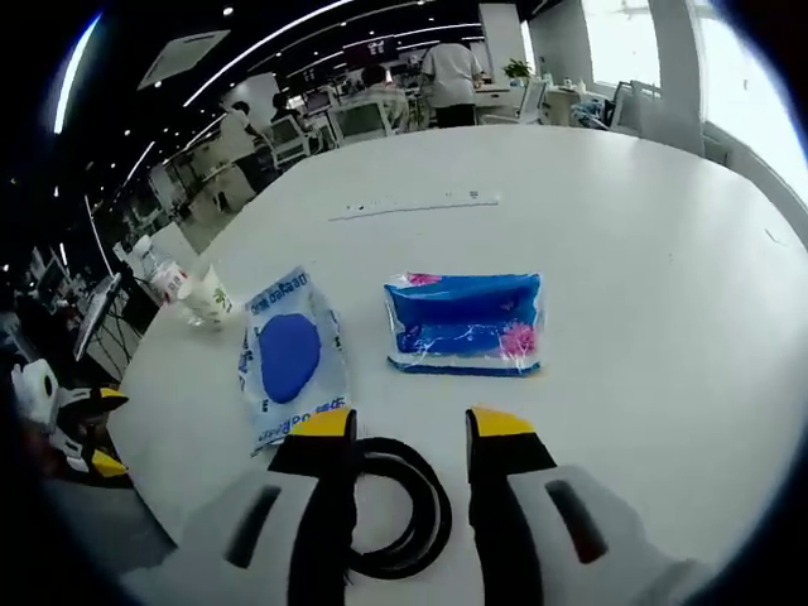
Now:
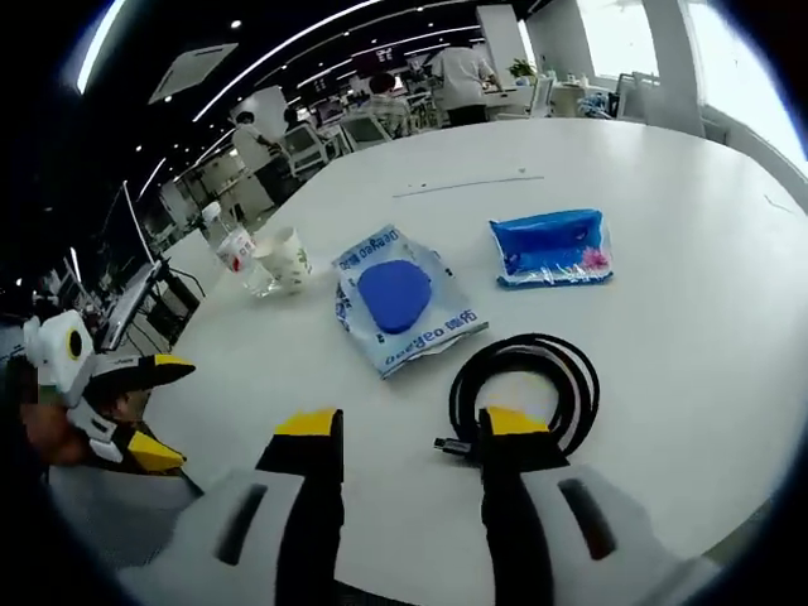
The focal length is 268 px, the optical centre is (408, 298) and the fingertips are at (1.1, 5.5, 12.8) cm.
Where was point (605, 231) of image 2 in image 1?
[540, 305]
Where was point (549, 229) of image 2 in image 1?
[464, 297]
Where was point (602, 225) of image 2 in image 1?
[539, 297]
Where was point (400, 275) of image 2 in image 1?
[295, 334]
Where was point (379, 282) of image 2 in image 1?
[276, 338]
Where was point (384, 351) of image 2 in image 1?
[263, 423]
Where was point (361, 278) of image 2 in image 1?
[265, 329]
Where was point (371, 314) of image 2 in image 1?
[262, 377]
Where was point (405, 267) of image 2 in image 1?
[303, 324]
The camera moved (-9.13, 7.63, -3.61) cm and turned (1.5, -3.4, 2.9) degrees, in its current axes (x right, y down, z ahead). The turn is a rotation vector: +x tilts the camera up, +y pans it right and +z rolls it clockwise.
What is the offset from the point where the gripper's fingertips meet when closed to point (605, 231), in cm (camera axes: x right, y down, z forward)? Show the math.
In image 1: (540, 305)
Lens distortion: too large to triangulate
Depth ≈ 22.9 cm
Right of the camera ≈ 21.6 cm
Down from the camera ≈ -7.3 cm
From the fingertips = (right, down, depth) - fingertips = (21.6, -7.3, 22.9) - (1.1, 5.5, 12.8) = (20.5, -12.8, 10.1) cm
Is that point where the fingertips would close? no
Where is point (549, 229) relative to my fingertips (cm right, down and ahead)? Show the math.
In image 1: (464, 297)
Lens distortion: too large to triangulate
Depth ≈ 24.6 cm
Right of the camera ≈ 14.8 cm
Down from the camera ≈ -7.2 cm
From the fingertips = (right, down, depth) - fingertips = (14.8, -7.2, 24.6) - (1.1, 5.5, 12.8) = (13.7, -12.7, 11.8) cm
Is that point where the fingertips would close? no
